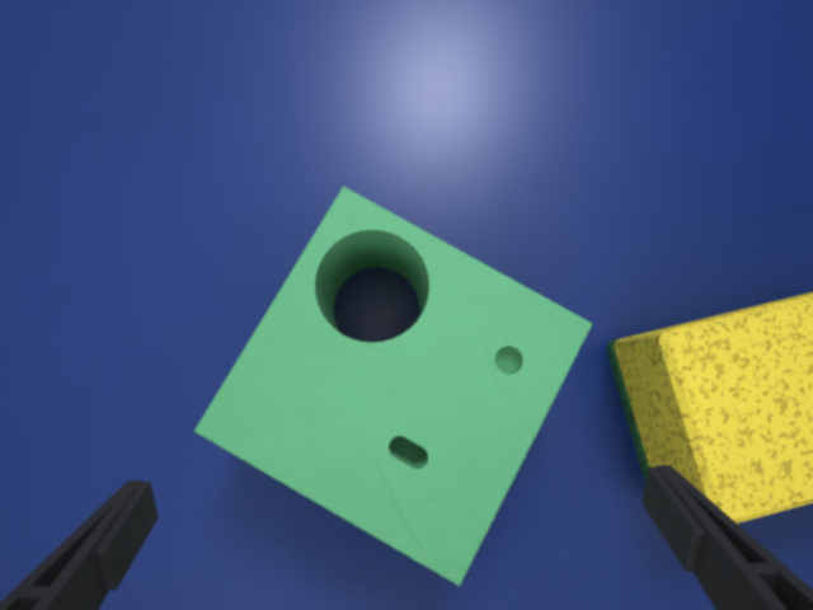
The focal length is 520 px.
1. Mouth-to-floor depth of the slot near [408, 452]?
0.9 cm
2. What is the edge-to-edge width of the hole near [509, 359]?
0.8 cm
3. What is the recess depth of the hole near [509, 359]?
0.4 cm
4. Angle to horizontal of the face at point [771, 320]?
0°
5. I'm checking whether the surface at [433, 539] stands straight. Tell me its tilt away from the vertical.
90°
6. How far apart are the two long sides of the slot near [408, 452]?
0.6 cm
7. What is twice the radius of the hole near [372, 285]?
3.1 cm
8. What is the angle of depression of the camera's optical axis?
82°
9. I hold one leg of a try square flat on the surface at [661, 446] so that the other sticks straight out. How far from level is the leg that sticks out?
0°
